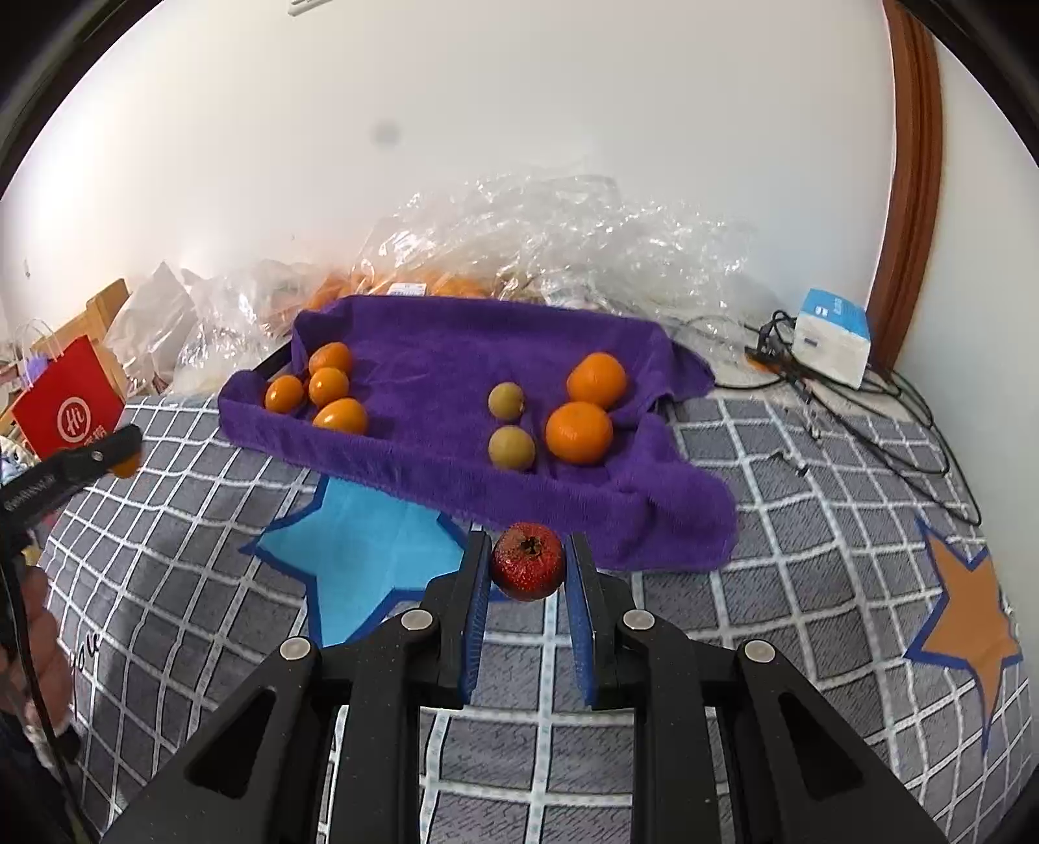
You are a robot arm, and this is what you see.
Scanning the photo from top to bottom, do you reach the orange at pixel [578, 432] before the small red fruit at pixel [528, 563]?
yes

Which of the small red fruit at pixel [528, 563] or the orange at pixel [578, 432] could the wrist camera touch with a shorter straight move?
the small red fruit

